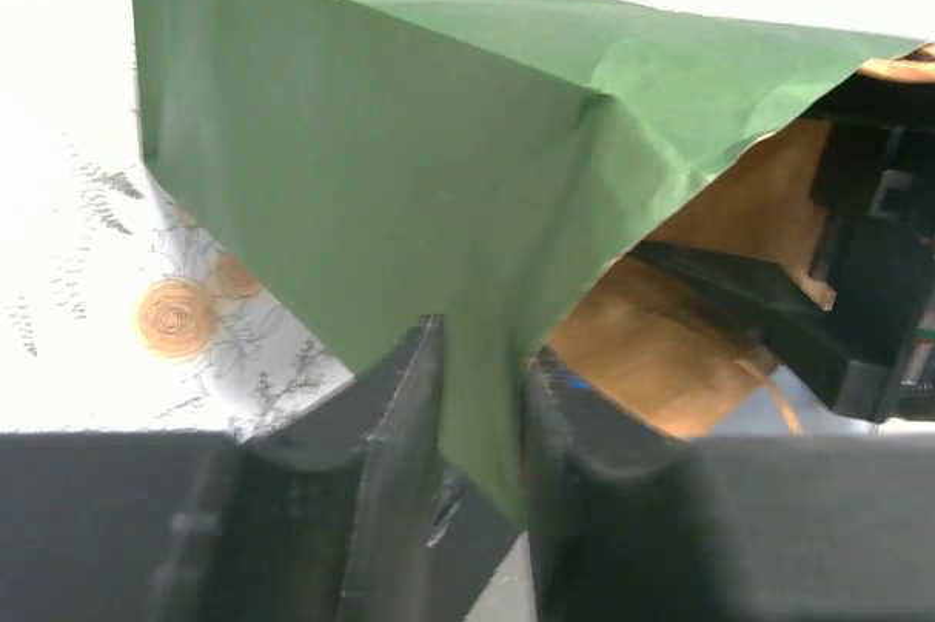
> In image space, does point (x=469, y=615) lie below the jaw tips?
Yes.
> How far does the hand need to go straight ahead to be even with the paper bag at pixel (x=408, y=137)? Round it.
Counting only the direction the gripper points, the paper bag at pixel (x=408, y=137) is ahead of the jaw tips by 1 inch.
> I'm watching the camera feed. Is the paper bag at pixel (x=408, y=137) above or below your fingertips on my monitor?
The paper bag at pixel (x=408, y=137) appears above the fingertips in the picture.
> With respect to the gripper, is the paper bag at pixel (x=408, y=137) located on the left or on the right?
With respect to the fingers, the paper bag at pixel (x=408, y=137) is located on the left.
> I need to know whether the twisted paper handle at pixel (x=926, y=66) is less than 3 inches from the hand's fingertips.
No
